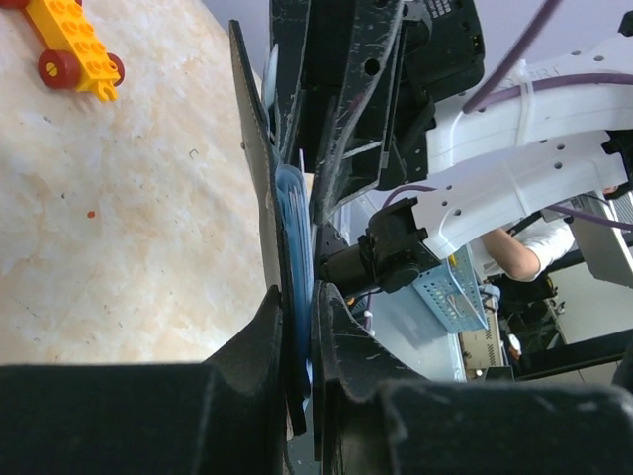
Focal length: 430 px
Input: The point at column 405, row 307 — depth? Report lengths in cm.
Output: 79.4
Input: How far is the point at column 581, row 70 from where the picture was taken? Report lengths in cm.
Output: 33.5
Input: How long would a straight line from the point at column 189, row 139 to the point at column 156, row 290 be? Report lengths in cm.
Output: 18.2
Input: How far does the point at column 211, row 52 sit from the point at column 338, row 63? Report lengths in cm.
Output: 39.7
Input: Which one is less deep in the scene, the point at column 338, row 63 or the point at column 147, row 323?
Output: point at column 338, row 63
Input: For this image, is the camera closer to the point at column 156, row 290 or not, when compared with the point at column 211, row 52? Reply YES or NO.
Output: YES
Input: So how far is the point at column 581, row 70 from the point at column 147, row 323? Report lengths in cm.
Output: 38.2
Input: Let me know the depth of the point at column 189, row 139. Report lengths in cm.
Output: 43.7
